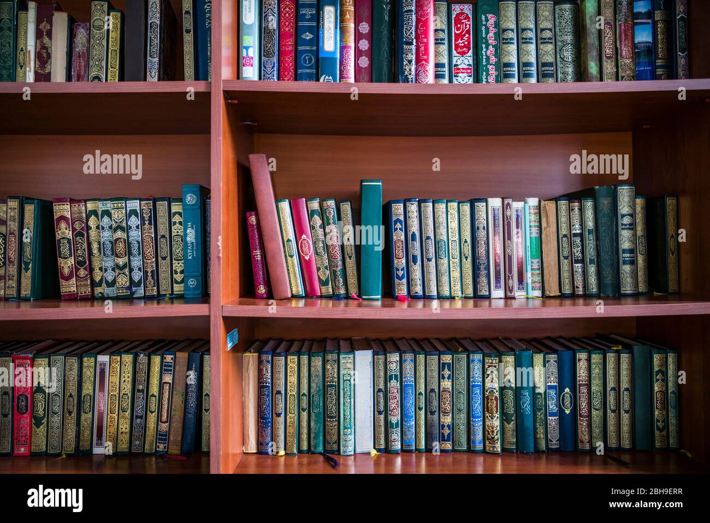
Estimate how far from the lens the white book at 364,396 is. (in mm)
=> 1057 mm
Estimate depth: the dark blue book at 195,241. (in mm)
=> 1036 mm
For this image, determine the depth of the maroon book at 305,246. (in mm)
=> 1060 mm
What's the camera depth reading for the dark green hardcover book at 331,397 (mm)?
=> 1054 mm
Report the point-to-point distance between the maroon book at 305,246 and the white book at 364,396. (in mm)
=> 327 mm
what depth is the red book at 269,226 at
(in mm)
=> 1025 mm
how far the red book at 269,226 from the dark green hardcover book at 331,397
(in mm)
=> 367 mm
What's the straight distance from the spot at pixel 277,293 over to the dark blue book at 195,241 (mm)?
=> 194 mm
